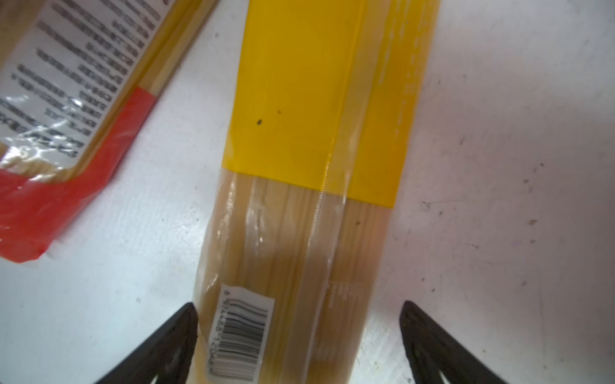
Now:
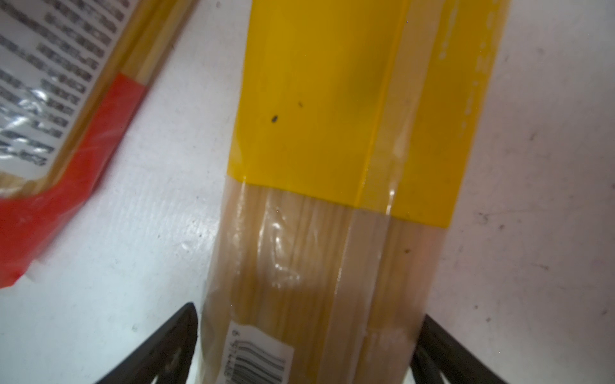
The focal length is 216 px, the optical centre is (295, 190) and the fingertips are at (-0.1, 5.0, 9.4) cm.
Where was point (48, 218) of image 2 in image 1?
[72, 201]
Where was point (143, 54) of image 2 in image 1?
[156, 72]
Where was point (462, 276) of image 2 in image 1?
[411, 253]
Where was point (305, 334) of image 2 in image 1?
[283, 288]
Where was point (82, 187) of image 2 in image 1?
[102, 176]
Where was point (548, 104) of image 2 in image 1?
[472, 117]
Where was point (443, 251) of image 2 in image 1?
[392, 229]
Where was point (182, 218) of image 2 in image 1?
[183, 204]
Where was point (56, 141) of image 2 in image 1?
[85, 138]
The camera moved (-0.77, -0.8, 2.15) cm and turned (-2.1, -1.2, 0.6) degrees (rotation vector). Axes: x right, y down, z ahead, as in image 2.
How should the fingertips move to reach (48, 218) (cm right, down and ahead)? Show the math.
Match in image 1: (72, 201)
Lens distortion: small
With the camera's turn undone = (72, 201) rotated by (2.1, 1.2, -0.6) degrees = (82, 195)
Parallax in x = 82 - 48 = 34 px
Pixels from centre = 82 - 295 = -213 px
Depth = (focal length × move right - pixels from centre × move ahead) / parallax = (216 × (-0.77) - (-213) × 2.15) / 34 = (-166.32 - (-457.95)) / 34 = 291.63 / 34 = 8.6 cm
Right of the camera = (x - centre x) × depth / focal length = (48 - 295) × 8.6 / 216 = -9.8 cm
Down from the camera = (y - centre y) × depth / focal length = (218 - 190) × 8.6 / 216 = 1.1 cm
From the fingertips = (right, down, depth) - fingertips = (-9.8, 1.1, 8.6) - (-0.1, 5.0, 9.4) = (-9.7, -3.9, -0.8) cm
Would closing now pinch that exact spot? no
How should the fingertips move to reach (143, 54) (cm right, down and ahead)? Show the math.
Match in image 1: (156, 72)
Lens distortion: small
With the camera's turn undone = (156, 72) rotated by (2.1, 1.2, -0.6) degrees = (158, 65)
Parallax in x = 158 - 143 = 15 px
Pixels from centre = 158 - 295 = -137 px
Depth = (focal length × move right - pixels from centre × move ahead) / parallax = (216 × (-0.77) - (-137) × 2.15) / 15 = (-166.32 - (-294.55)) / 15 = 128.23 / 15 = 8.5 cm
Right of the camera ≈ -6.0 cm
Down from the camera ≈ -5.0 cm
From the fingertips = (right, down, depth) - fingertips = (-6.0, -5.0, 8.5) - (-0.1, 5.0, 9.4) = (-5.9, -10.0, -0.9) cm
Would closing now pinch that exact spot? no
